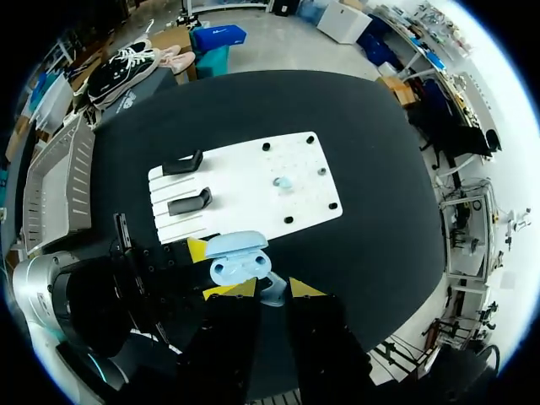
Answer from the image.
1. I'd like the distance from the camera to the spot at column 317, row 235. Give it in inches.
I'd estimate 11.2 inches.
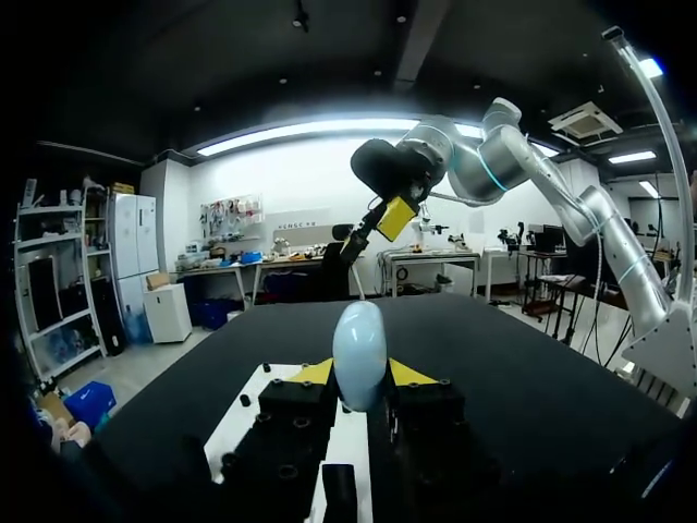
2. I'd like the distance from the camera to the spot at column 270, row 170. Give it in inches.
I'd estimate 113.8 inches.
